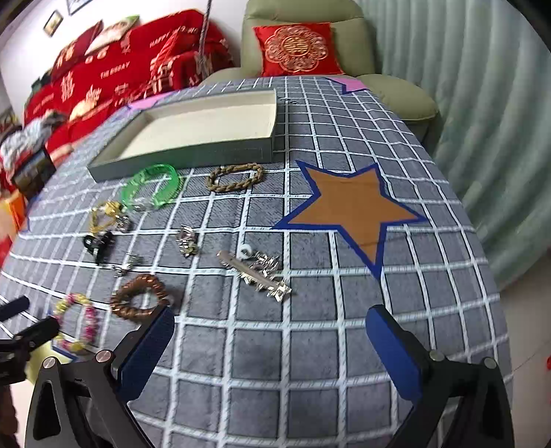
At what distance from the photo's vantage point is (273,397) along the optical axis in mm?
116

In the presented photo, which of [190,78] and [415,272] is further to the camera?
[190,78]

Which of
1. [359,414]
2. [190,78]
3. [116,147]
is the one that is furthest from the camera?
[190,78]

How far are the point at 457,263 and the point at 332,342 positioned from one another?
0.495 feet

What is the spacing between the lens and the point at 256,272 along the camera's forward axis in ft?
0.56

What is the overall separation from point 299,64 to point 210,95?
78.2 centimetres

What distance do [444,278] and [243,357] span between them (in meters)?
0.18

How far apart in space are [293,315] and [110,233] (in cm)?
21.0

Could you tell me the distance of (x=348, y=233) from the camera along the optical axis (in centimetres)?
19.7

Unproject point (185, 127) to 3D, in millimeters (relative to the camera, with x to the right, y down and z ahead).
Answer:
(-156, -172, 352)

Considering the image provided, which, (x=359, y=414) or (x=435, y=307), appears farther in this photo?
(x=435, y=307)

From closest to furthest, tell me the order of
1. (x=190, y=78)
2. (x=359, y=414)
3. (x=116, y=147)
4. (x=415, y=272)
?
1. (x=359, y=414)
2. (x=415, y=272)
3. (x=116, y=147)
4. (x=190, y=78)

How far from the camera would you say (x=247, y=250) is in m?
0.18

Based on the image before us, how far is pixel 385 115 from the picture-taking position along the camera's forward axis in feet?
1.21

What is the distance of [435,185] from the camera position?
0.786 feet

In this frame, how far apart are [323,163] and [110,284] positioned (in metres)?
0.27

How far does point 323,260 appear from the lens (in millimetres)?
181

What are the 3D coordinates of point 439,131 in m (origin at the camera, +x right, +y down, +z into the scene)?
(0.663, -0.390, 0.691)

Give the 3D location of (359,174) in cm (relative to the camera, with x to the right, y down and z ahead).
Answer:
(9.9, -5.9, 25.0)

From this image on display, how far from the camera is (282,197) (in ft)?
0.75

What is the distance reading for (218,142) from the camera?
0.795 ft

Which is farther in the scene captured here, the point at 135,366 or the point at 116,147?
the point at 116,147

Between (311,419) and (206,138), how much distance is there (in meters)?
0.35
